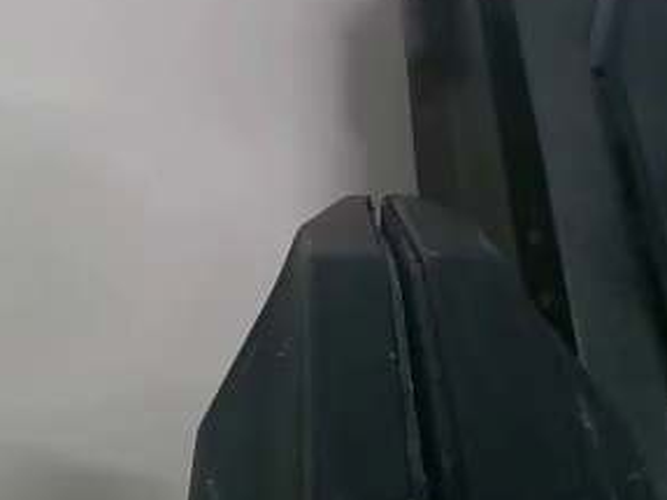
**How far away from the viewer does the case at pixel 663,126 sit?
[1] 9 cm
[2] 14 cm
[3] 23 cm**
[2] 14 cm

**Is pixel 486,433 nearer to the point the photo was taken from than pixel 349,226?
[1] No
[2] Yes**
[2] Yes

**Please verify whether the lens is less than 20 cm from pixel 549,296.
[1] Yes
[2] No**
[1] Yes

**need distance the case at pixel 663,126 to pixel 561,296
[1] 4 cm
[2] 7 cm**
[1] 4 cm

